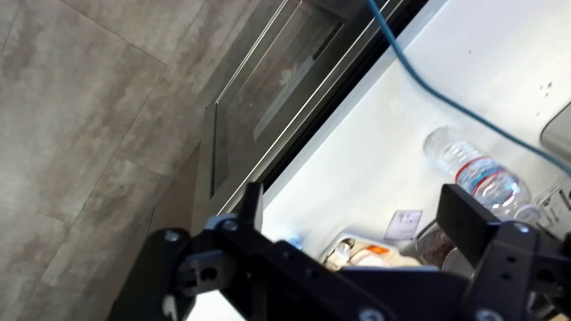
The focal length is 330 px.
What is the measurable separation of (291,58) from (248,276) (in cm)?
97.8

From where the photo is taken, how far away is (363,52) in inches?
19.29

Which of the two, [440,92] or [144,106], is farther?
[144,106]

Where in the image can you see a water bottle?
(482, 176)

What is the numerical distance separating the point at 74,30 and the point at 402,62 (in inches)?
46.39

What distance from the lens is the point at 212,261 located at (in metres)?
0.112

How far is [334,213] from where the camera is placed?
591 mm

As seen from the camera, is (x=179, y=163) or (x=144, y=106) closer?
(x=144, y=106)

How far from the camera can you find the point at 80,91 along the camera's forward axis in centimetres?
124.8

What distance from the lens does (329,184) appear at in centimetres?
55.3

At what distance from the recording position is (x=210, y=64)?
1.276 m

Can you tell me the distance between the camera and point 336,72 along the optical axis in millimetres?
511

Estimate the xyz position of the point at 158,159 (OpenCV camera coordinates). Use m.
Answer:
(-0.571, -0.009, 1.451)

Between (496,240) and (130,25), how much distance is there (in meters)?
1.331

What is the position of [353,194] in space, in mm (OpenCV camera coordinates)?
(117, 58, 575)

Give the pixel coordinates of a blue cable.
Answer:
(446,100)

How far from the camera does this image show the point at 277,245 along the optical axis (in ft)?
0.317

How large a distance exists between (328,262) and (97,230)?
1.415 meters

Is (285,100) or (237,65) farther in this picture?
(237,65)
